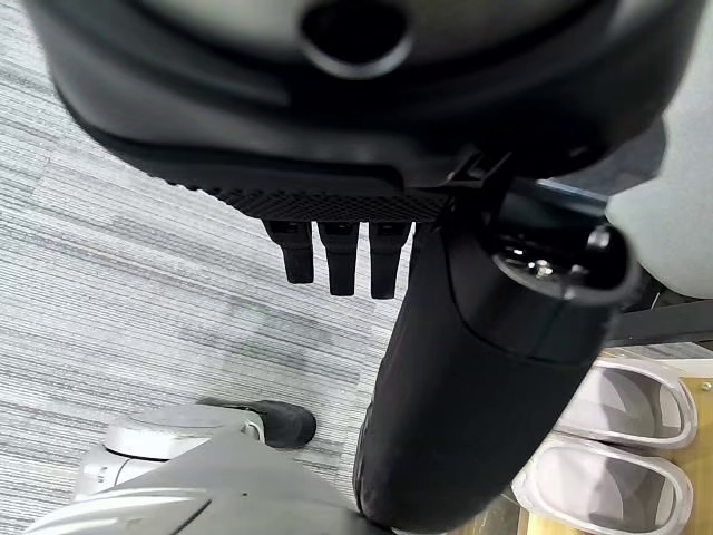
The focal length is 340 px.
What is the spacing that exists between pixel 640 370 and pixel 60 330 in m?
0.730

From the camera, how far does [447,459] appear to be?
0.198 feet

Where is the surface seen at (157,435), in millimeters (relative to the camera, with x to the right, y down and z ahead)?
(-193, 138, 305)

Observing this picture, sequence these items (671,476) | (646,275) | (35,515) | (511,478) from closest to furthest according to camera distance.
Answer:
(511,478), (671,476), (35,515), (646,275)

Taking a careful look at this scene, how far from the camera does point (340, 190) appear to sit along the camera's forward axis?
64mm

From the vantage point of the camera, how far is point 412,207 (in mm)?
80

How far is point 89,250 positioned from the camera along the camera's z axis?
19.79 inches

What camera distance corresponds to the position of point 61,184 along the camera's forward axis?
500 millimetres

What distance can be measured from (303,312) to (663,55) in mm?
552

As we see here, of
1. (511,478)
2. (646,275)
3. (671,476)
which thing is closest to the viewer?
(511,478)

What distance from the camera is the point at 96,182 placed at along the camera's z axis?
0.513 metres

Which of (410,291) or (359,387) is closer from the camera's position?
(410,291)

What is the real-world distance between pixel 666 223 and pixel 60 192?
0.904 metres

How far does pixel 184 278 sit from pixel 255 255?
0.111 meters

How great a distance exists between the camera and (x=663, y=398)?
35.3 centimetres

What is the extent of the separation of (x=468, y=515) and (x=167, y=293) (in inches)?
22.26

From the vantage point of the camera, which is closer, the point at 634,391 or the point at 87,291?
the point at 634,391

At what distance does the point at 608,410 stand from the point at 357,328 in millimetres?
361

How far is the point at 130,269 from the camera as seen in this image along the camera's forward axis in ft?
1.689

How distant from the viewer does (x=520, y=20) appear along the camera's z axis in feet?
0.123

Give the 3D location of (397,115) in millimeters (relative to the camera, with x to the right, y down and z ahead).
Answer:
(3, -23, 47)

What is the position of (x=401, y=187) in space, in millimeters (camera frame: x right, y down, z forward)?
(5, -17, 61)
